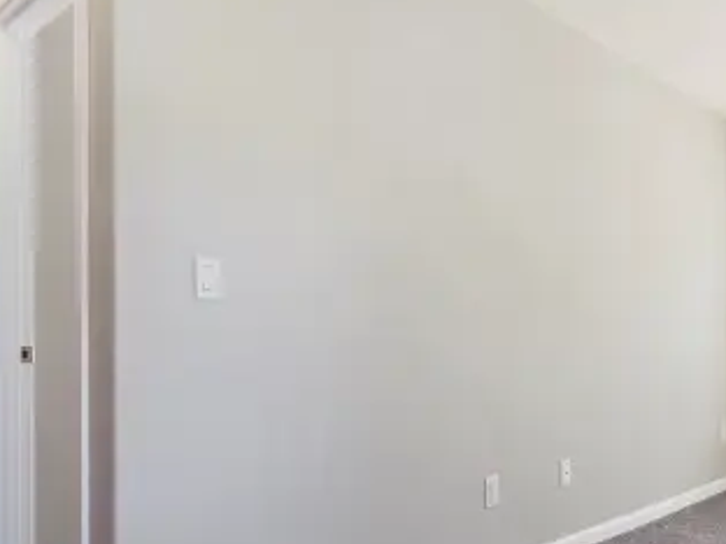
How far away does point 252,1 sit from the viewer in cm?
234

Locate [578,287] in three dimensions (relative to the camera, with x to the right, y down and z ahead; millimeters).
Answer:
(993, 68, 3427)

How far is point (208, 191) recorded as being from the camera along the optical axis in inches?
86.4

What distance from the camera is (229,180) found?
224 cm

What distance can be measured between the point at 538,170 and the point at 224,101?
151 centimetres

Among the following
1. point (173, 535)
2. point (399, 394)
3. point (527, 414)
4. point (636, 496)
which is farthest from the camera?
point (636, 496)

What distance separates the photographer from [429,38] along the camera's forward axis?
2850 millimetres

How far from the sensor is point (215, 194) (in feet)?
7.24

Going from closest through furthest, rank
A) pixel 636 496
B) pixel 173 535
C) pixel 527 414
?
pixel 173 535, pixel 527 414, pixel 636 496

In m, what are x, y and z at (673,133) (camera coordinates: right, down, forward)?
(1.75, -0.78, 4.19)

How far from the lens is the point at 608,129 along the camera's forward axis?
3.69 meters

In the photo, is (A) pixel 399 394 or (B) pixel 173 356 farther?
(A) pixel 399 394

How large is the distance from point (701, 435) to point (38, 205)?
3642 millimetres

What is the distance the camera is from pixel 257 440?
7.28 ft

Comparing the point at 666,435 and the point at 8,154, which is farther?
the point at 666,435

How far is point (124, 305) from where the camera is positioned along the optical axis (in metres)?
2.01

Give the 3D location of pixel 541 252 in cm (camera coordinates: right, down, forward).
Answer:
(77, -8, 324)

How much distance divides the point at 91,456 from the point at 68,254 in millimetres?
1644

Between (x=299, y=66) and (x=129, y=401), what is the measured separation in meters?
1.11

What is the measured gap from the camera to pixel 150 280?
2.06m

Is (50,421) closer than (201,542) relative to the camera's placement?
No

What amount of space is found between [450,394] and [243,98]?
1.24 meters

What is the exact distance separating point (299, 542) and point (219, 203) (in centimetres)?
102
